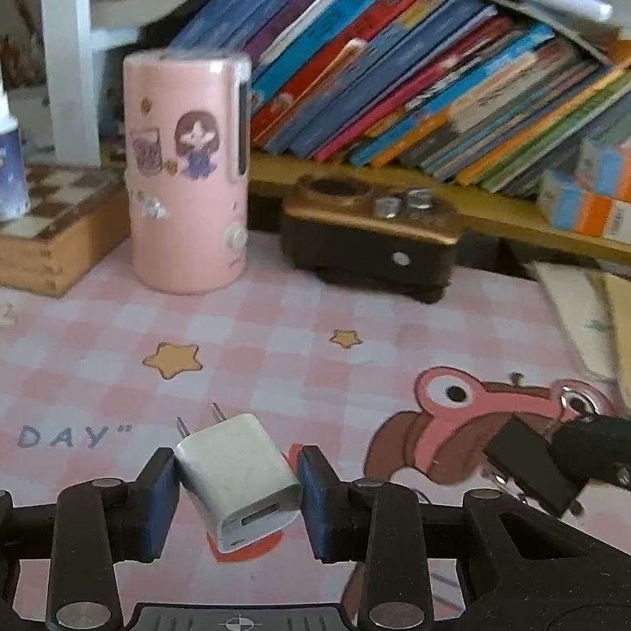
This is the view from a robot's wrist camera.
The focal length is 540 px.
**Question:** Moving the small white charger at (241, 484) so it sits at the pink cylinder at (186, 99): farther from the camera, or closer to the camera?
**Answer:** farther

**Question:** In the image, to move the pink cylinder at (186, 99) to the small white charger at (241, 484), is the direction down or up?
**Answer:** down

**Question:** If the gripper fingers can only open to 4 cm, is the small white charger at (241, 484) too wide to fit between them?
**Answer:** no

